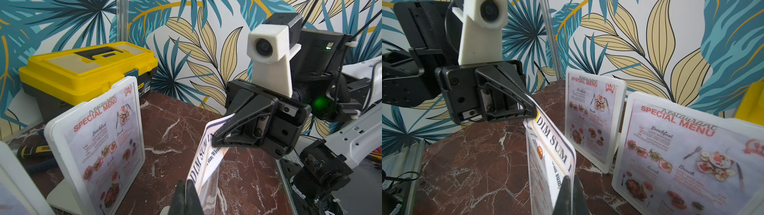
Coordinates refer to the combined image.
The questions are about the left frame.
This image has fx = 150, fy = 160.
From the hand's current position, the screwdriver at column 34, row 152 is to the left.
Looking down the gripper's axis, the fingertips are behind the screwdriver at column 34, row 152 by 0.177 m.
